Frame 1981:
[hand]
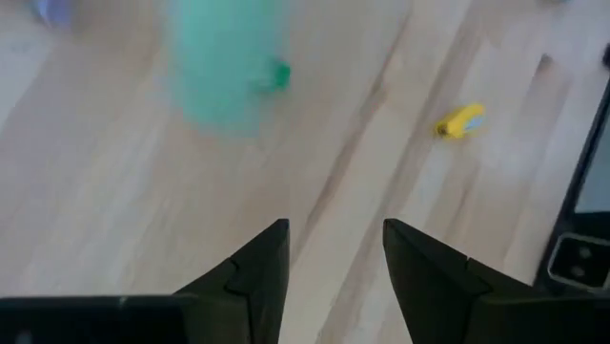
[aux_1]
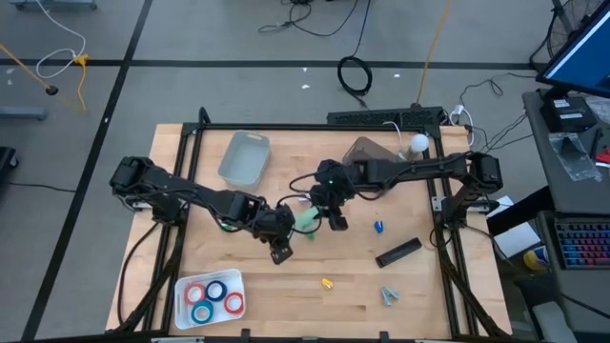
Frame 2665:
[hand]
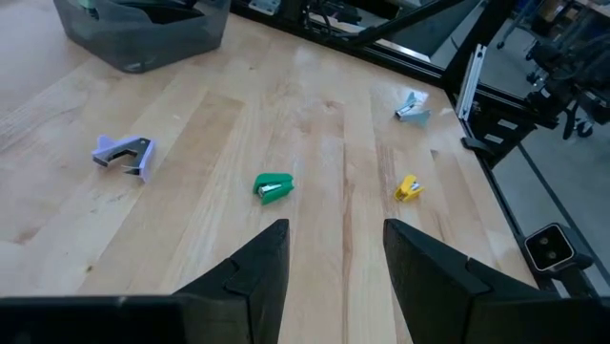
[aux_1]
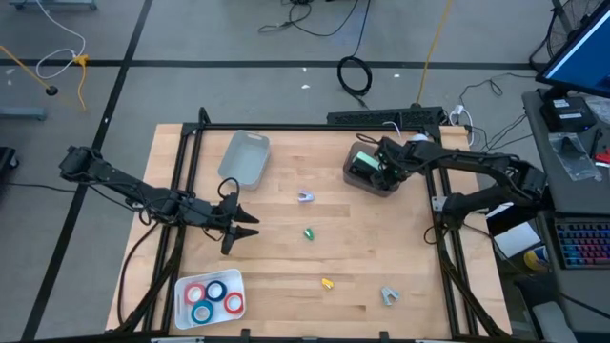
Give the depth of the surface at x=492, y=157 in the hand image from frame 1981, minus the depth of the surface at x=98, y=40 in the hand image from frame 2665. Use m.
-0.079
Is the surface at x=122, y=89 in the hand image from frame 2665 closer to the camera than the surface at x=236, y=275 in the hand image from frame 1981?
Nope
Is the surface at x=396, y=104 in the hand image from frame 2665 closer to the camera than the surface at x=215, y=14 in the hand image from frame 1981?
Nope
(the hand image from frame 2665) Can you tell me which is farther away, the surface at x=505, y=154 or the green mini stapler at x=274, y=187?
surface at x=505, y=154
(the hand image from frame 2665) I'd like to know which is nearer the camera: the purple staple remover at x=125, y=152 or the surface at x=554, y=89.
purple staple remover at x=125, y=152
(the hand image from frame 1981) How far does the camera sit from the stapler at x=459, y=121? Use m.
0.246
